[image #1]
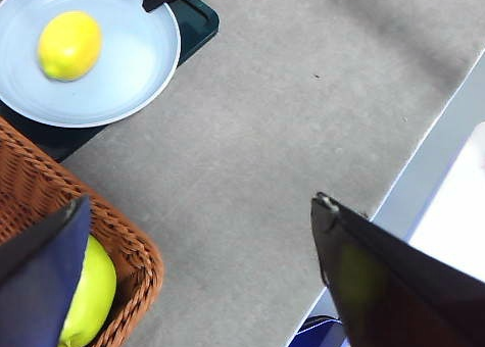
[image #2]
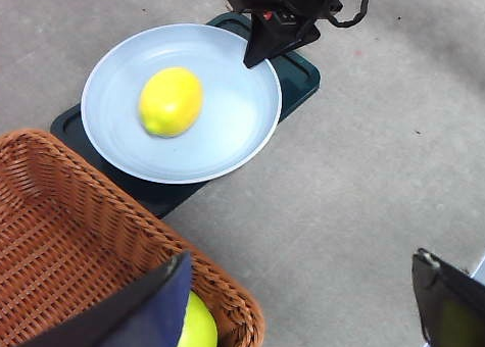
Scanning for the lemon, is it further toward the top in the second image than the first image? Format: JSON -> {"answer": "no"}
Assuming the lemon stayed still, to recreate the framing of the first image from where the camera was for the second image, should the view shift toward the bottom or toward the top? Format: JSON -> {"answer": "toward the bottom"}
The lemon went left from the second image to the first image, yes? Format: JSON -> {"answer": "yes"}
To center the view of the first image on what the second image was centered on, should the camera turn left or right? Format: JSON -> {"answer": "left"}
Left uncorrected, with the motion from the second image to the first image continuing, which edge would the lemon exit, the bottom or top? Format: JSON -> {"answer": "top"}
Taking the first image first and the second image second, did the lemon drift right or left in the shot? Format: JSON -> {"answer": "right"}
